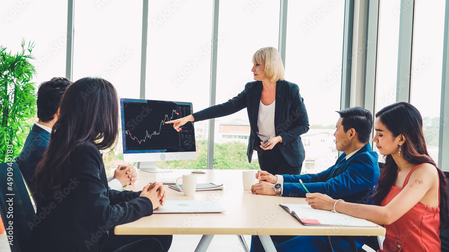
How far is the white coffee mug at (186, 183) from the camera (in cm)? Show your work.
Edges: (186, 174), (186, 195)
True size: about 10.1 cm
Size in pixels = 195 - 174 = 21 px
Focal length: about 300 px
Distance from the camera = focal length * true size / size in pixels = 300 * 10.1 / 21 = 144.3 cm
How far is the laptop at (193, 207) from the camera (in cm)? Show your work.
Edges: (153, 210), (225, 210)
True size: about 28.1 cm
Size in pixels = 225 - 153 = 72 px
Distance from the camera = focal length * true size / size in pixels = 300 * 28.1 / 72 = 117.1 cm
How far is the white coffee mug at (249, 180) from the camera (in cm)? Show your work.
Edges: (249, 170), (249, 190)
True size: about 10.7 cm
Size in pixels = 190 - 170 = 20 px
Distance from the camera = focal length * true size / size in pixels = 300 * 10.7 / 20 = 160.5 cm
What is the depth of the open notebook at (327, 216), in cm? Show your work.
Edges: (279, 204), (376, 226)
True size: about 36.6 cm
Size in pixels = sqrt((376 - 279)^2 + (226 - 204)^2) = 99 px
Distance from the camera = focal length * true size / size in pixels = 300 * 36.6 / 99 = 110.9 cm
